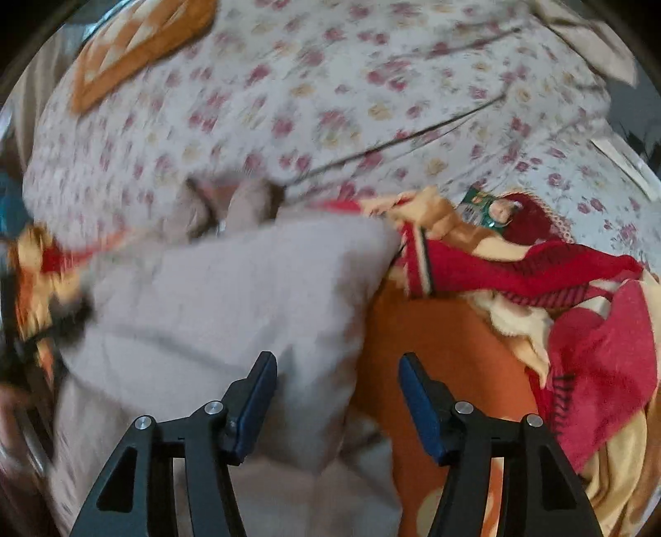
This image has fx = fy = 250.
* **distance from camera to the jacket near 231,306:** 6.7 inches.
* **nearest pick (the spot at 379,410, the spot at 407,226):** The spot at 379,410.
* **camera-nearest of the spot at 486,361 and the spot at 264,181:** The spot at 486,361.
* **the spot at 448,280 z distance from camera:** 8.1 inches.
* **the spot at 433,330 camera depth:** 7.3 inches.
